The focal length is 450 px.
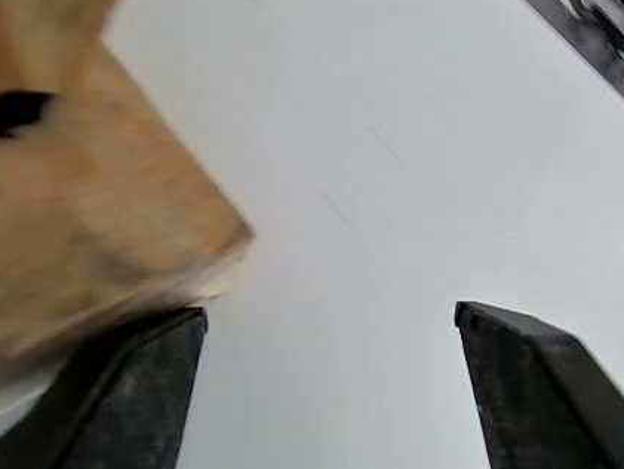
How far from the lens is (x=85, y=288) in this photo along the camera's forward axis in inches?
2.84

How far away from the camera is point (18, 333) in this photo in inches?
2.60

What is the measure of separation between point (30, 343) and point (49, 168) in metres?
0.03

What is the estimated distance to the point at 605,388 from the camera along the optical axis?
0.06m

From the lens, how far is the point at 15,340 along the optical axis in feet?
0.21

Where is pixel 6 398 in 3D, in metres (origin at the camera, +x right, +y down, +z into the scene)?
(-0.050, 0.027, 0.076)

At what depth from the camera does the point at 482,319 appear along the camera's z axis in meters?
0.08

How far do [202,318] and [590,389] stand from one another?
0.229 feet

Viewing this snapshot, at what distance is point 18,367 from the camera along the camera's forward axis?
69 millimetres

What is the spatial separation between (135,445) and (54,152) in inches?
2.06

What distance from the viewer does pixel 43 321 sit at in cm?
6.8

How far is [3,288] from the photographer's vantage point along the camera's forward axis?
0.223 feet

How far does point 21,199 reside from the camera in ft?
0.26

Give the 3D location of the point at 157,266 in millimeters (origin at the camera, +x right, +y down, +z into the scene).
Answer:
(-26, 6, 80)

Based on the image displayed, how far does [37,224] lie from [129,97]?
0.03m

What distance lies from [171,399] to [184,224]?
3.2 centimetres

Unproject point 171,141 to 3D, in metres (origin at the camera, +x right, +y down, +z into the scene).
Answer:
(-0.029, -0.019, 0.097)
